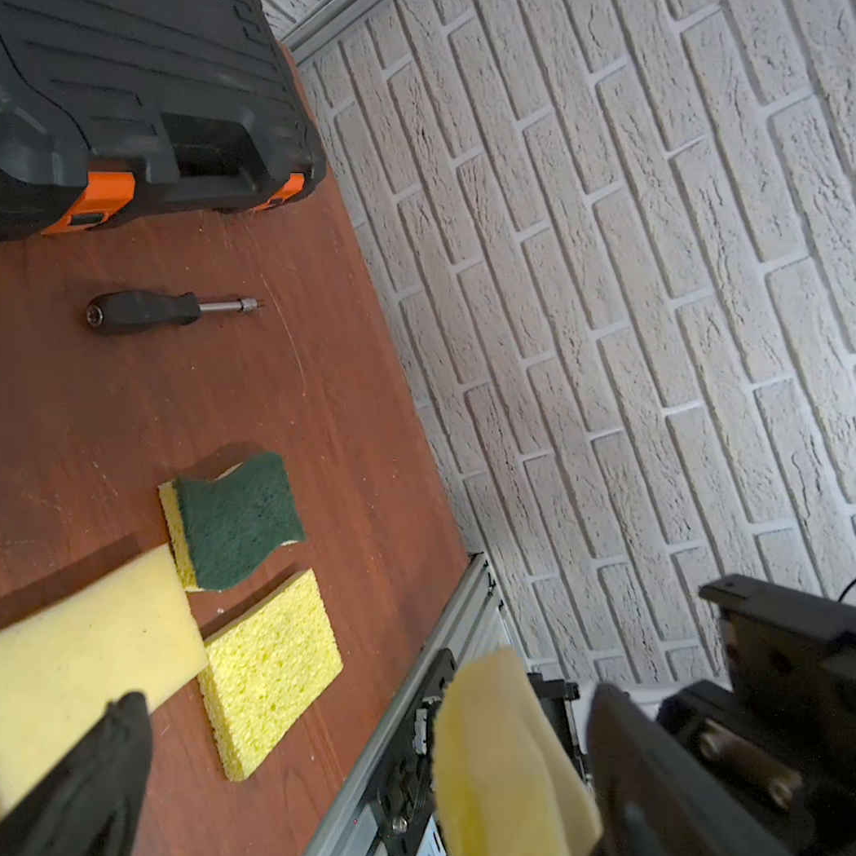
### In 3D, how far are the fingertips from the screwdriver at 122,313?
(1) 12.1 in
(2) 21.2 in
(1) 12.1 in

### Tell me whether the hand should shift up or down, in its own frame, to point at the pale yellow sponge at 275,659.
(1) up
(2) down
(2) down

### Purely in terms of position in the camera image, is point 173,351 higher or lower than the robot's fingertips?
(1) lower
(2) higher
(2) higher

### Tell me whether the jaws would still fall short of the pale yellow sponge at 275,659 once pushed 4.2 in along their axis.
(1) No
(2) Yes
(2) Yes

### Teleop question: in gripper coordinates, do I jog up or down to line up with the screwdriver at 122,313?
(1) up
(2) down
(2) down

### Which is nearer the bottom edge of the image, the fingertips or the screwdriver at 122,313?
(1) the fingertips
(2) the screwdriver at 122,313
(1) the fingertips

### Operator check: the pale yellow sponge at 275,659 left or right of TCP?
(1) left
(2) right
(1) left

